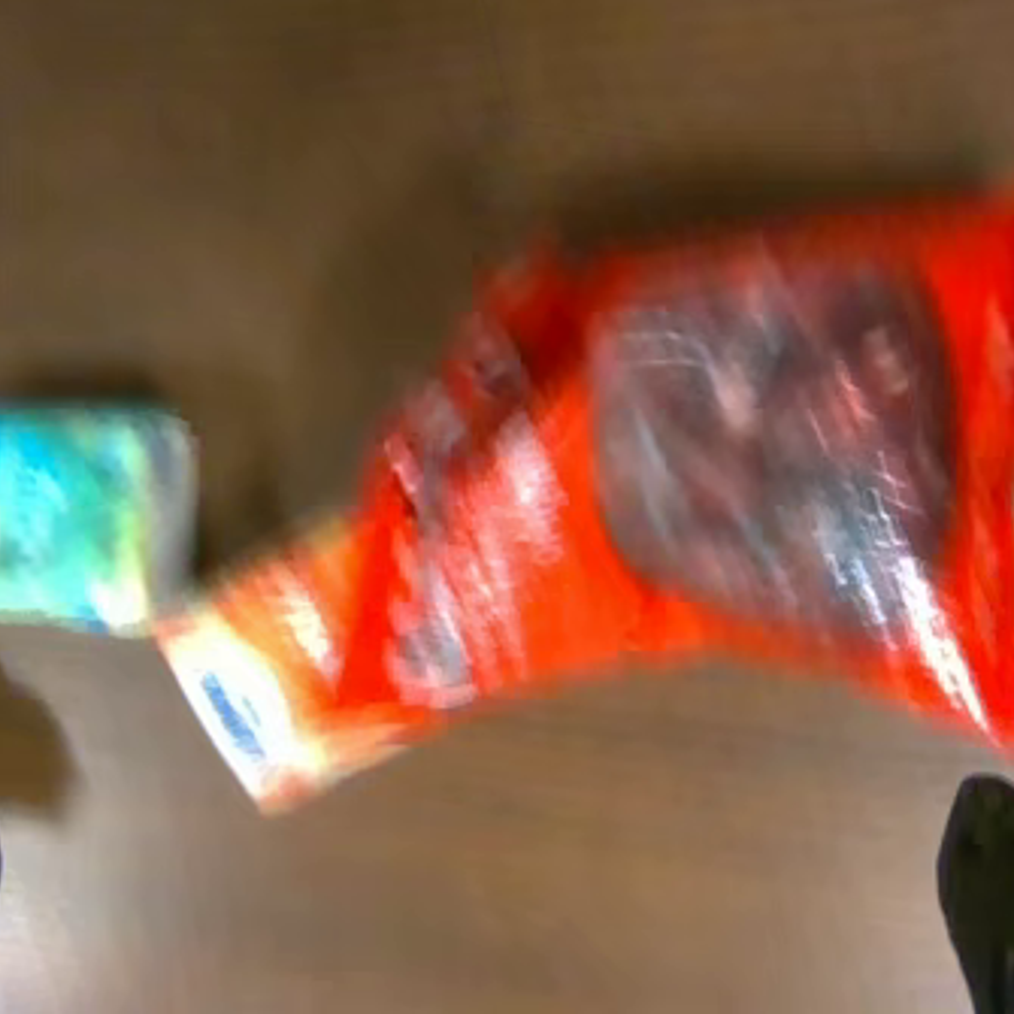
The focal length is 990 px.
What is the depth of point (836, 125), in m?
0.220
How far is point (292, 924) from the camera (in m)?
0.273
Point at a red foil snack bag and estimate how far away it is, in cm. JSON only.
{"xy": [697, 458], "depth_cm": 20.0}
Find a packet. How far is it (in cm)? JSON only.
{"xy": [52, 488], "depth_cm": 25.3}
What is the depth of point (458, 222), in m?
0.246
